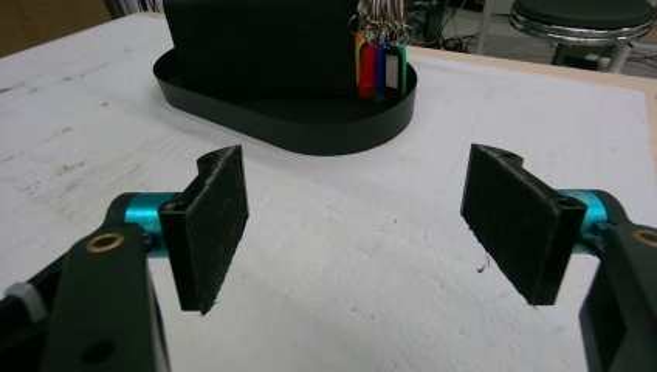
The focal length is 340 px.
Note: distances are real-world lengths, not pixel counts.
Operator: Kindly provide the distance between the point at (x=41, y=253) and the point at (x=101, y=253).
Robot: 211 mm
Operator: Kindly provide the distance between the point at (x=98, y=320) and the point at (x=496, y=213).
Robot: 94 mm
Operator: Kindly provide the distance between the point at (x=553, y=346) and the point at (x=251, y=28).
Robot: 328 mm
